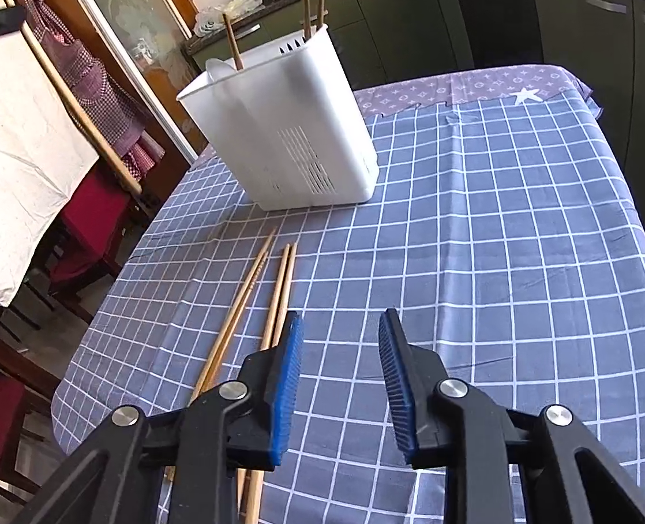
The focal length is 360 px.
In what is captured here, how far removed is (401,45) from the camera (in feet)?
5.184

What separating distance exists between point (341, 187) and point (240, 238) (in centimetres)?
12.7

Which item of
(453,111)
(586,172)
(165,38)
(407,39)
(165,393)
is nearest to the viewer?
(586,172)

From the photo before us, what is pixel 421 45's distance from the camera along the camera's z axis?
1.584 m

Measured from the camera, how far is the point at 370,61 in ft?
5.401

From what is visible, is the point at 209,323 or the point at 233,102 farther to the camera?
the point at 209,323

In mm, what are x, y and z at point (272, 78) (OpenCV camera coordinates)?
(-38, -135, 236)

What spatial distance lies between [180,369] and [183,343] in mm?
28

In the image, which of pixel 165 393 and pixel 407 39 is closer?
pixel 165 393

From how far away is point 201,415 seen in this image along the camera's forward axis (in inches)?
2.79

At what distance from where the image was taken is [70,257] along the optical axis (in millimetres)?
1305

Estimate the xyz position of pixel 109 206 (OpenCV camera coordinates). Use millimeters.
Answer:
(-936, -226, 1347)

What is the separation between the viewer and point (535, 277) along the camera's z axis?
0.212m

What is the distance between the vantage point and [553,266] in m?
0.209

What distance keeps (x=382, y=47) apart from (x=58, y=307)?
279.3 cm

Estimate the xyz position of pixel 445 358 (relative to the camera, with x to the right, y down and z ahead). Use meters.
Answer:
(0.077, 0.062, 0.210)

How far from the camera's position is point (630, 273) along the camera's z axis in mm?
175

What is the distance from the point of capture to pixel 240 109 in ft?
0.885

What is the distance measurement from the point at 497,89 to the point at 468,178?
0.171m

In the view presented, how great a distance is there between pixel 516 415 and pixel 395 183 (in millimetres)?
284

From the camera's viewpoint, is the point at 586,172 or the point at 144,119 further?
the point at 144,119

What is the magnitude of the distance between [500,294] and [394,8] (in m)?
1.768

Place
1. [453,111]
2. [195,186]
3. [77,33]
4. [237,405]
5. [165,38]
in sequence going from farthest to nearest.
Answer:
1. [165,38]
2. [77,33]
3. [195,186]
4. [453,111]
5. [237,405]
